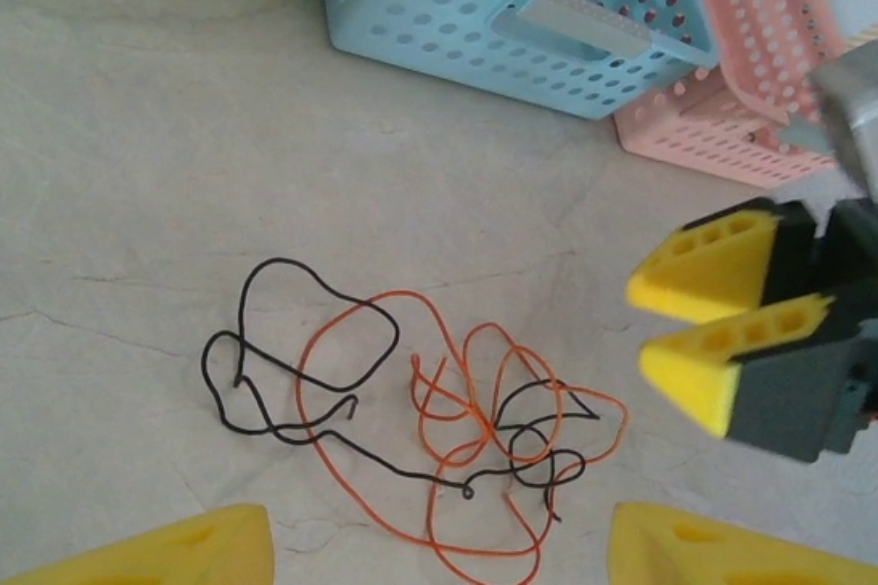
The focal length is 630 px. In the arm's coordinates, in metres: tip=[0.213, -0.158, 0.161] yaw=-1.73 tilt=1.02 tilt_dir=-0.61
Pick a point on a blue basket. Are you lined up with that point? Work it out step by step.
Blue basket: at (459, 16)
Going straight down, the gripper lands at: (177, 561)
Gap right in the image ≈ 0.072 m
Gap up in the image ≈ 0.227 m
Image right, in the arm's axes = (cos(yaw), sin(yaw)) = (cos(-1.73), sin(-1.73)) = (-0.159, -0.987)
Image up, in the arm's axes = (-sin(yaw), cos(yaw)) = (0.987, -0.159)
Move = gap right · image right + gap up · image up = 0.072 · (-0.159, -0.987) + 0.227 · (0.987, -0.159) = (0.213, -0.107) m
Target = tip + move = (0.213, -0.158) + (0.213, -0.107) = (0.426, -0.265) m
Distance to move = √(0.213² + (-0.107)²) = 0.238 m
Lined up (within 0.02 m)? 0.238 ≥ 0.02, so no
